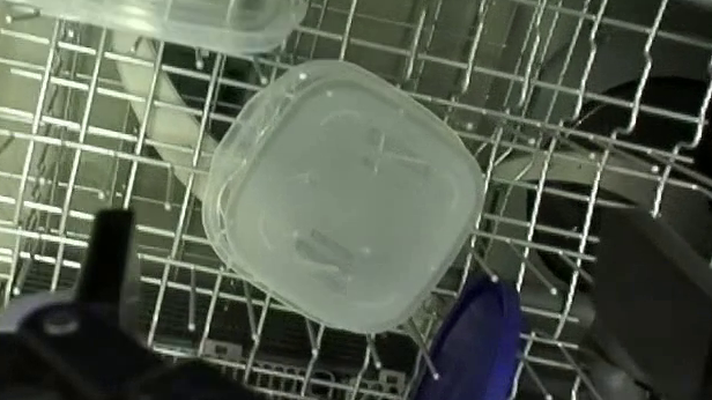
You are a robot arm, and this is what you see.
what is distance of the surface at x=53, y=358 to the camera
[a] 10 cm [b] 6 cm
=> [a]
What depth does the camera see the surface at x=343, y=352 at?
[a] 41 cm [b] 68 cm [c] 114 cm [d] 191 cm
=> [b]
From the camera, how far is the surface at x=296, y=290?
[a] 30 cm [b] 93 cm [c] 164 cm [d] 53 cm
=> [d]
